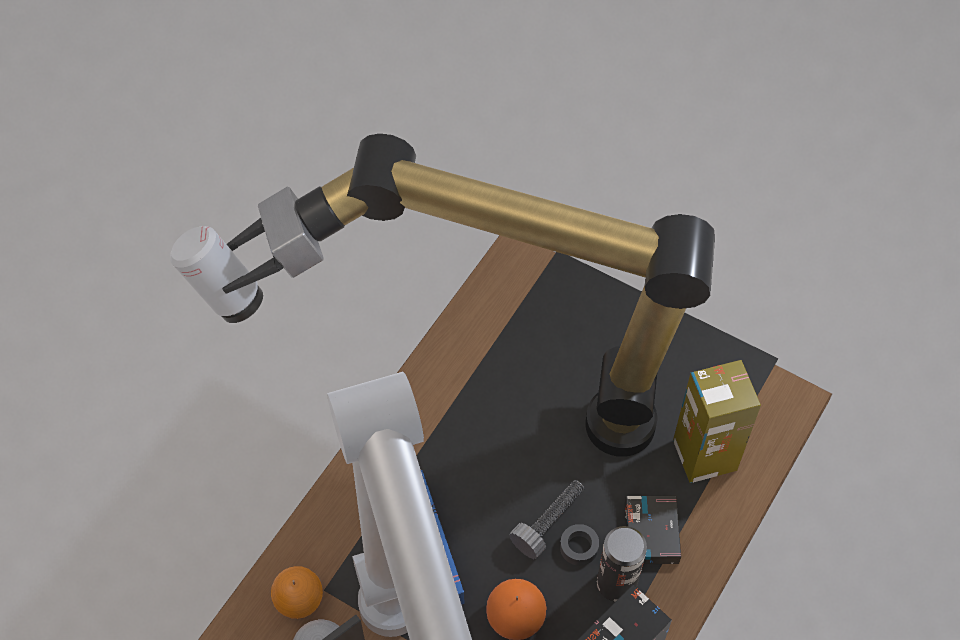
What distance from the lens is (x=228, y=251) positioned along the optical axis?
1.79 metres

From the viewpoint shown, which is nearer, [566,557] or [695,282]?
[695,282]

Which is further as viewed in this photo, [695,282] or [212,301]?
[212,301]

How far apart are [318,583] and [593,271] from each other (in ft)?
2.07

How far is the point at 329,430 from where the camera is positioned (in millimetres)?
3015

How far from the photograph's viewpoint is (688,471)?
1954mm

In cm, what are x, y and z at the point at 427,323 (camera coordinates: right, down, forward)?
(-11.5, 0.8, 315.0)

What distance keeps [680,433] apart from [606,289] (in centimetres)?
27.9

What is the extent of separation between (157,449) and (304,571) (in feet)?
4.06

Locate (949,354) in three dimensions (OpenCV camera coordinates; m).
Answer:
(1.017, 0.075, 3.111)

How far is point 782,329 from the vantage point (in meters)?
3.14

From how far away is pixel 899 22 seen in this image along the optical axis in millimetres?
3605

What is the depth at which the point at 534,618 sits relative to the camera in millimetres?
1803

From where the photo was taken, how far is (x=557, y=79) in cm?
350.8

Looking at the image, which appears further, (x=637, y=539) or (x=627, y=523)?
(x=627, y=523)

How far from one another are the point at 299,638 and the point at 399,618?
0.427ft

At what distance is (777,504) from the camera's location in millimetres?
2929
